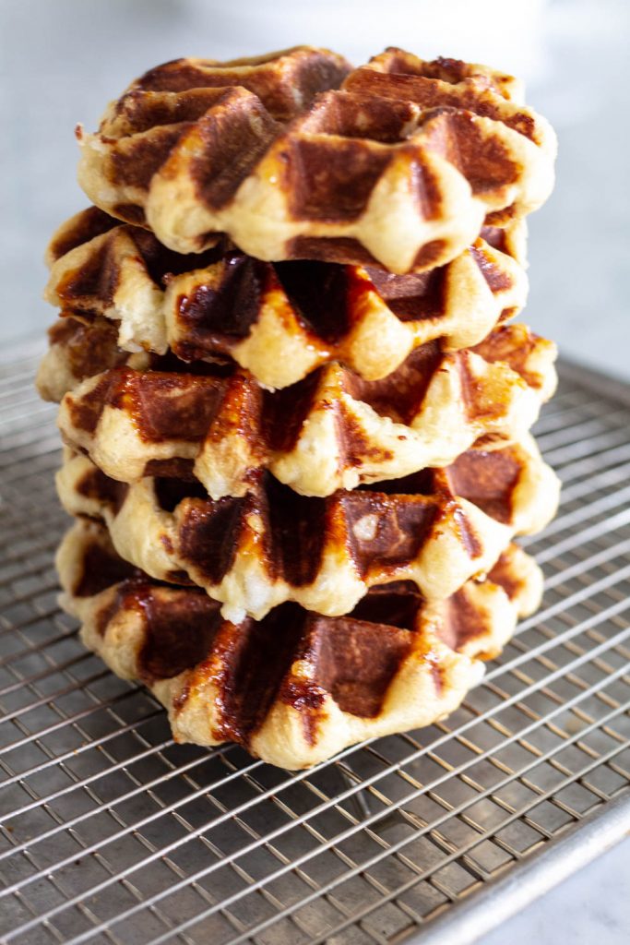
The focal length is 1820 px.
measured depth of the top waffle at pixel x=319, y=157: 38.1 centimetres
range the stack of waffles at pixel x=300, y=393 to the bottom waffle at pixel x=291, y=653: 6.2 centimetres
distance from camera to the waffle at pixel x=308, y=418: 40.1 centimetres
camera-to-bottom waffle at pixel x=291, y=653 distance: 42.6 centimetres
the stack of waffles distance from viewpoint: 41.2 centimetres
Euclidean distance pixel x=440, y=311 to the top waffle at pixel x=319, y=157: 4.9 centimetres
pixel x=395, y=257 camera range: 38.0 centimetres
